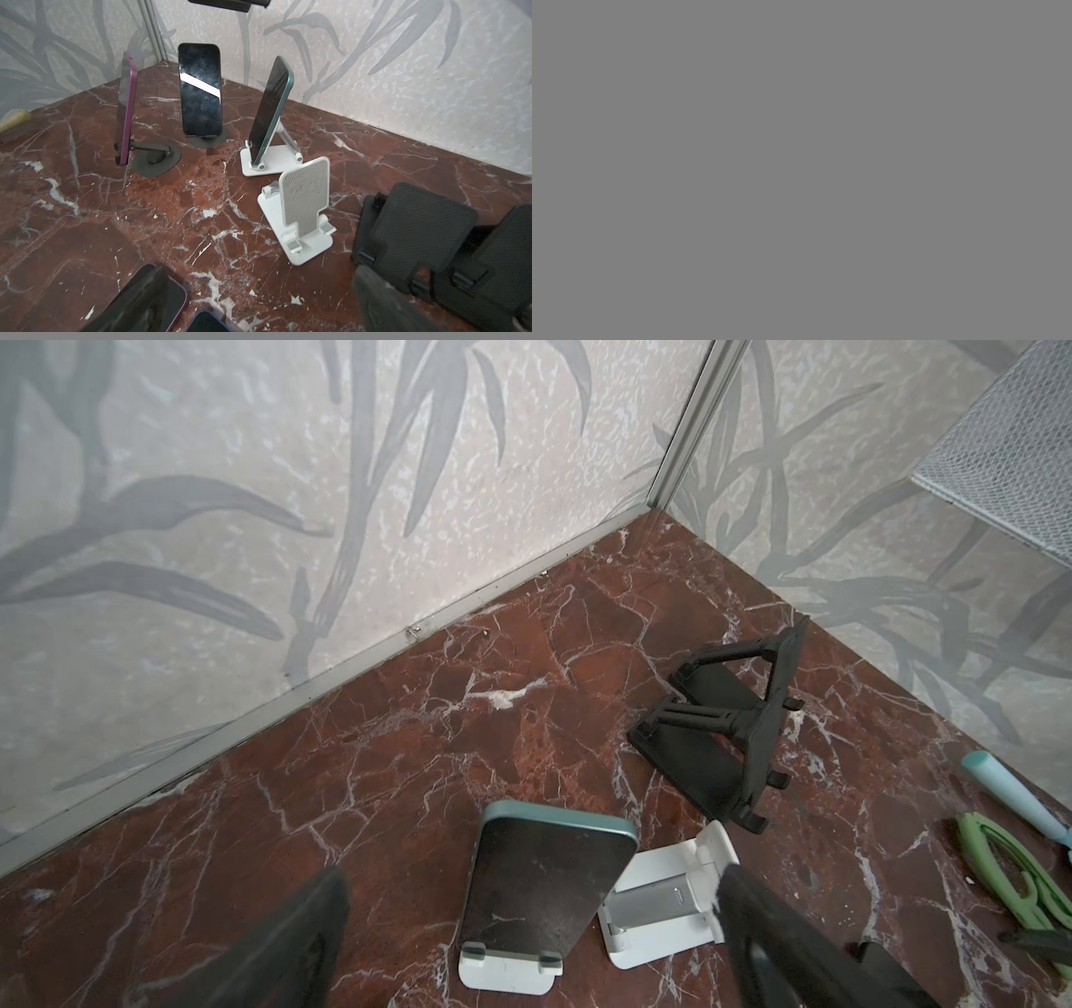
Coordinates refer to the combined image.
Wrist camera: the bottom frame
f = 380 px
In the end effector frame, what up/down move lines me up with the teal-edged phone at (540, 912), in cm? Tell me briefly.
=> 11.3 centimetres down in the wrist view.
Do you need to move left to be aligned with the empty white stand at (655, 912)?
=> No.
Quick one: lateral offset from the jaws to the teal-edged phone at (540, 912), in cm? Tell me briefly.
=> Approximately 0.3 centimetres right.
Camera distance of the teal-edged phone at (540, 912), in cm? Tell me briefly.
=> Around 20.4 centimetres.
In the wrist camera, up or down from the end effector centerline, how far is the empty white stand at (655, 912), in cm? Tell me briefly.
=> Estimate: 15.8 centimetres down.
